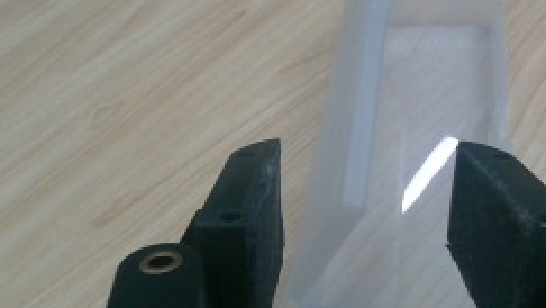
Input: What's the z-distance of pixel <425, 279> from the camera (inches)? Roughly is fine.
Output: 7 in or so.
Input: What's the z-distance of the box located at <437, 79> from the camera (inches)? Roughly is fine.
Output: 9 in or so.
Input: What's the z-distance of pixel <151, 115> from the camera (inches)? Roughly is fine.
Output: 10 in or so.
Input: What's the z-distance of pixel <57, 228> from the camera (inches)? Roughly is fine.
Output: 9 in or so.
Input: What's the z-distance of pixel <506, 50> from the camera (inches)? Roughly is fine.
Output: 9 in or so.
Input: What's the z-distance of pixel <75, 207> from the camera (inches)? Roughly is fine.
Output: 9 in or so.
